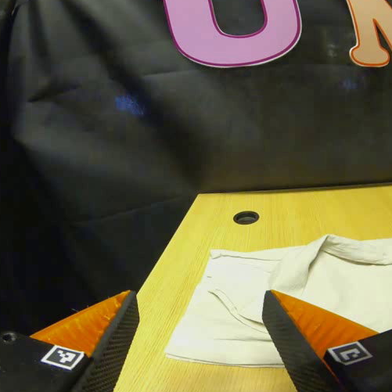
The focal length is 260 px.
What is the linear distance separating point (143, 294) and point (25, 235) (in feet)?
1.460

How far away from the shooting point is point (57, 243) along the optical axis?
645 mm

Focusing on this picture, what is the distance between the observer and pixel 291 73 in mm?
422

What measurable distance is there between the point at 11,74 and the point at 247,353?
0.793 metres

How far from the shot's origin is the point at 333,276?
278mm

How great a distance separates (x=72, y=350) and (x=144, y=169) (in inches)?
21.24

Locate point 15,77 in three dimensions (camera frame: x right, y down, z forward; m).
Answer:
(-0.470, -0.343, 0.449)

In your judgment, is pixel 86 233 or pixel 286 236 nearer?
pixel 286 236

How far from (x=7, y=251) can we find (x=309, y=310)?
0.660 meters

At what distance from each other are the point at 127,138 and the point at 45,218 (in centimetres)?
36.0

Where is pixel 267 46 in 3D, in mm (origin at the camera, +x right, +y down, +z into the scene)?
(139, -333, 397)

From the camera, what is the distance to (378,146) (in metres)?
0.462

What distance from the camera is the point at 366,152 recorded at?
479mm

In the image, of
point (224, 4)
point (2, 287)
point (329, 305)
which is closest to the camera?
point (329, 305)

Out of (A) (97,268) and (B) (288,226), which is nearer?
(B) (288,226)

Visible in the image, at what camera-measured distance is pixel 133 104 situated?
503 mm

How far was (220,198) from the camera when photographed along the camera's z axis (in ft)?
1.927

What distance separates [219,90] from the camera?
470 millimetres

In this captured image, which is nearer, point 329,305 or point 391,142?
point 329,305

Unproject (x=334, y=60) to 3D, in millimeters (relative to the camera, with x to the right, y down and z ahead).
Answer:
(282, -312, 382)

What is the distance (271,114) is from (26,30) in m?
0.671

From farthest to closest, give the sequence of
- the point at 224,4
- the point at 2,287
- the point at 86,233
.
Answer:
the point at 86,233
the point at 2,287
the point at 224,4

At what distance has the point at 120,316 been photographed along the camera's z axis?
10.8 centimetres
